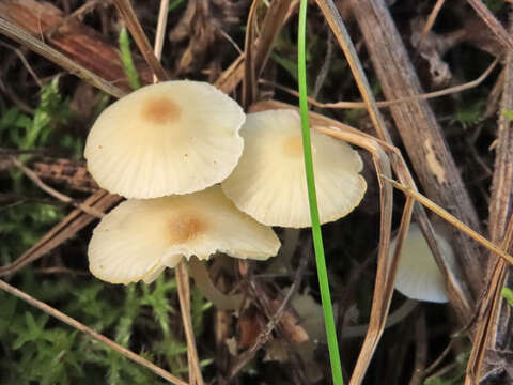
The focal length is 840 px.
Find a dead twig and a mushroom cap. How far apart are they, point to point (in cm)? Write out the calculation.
Dead twig: pixel (271, 321), depth ≈ 13.1 cm
Mushroom cap: pixel (173, 235), depth ≈ 12.2 cm
Offset across the image ≈ 2.0 cm
Depth offset = 13.1 - 12.2 = 0.9 cm
Total distance = √(offset across the image² + depth offset²) = √(2.0² + 0.9²) = 2.2 cm
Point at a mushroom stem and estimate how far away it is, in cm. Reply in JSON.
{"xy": [212, 288], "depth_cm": 13.5}
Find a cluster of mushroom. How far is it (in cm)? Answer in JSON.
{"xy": [191, 170], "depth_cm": 12.1}
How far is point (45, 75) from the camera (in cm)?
15.6
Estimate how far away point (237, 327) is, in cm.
13.9
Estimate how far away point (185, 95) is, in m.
0.127
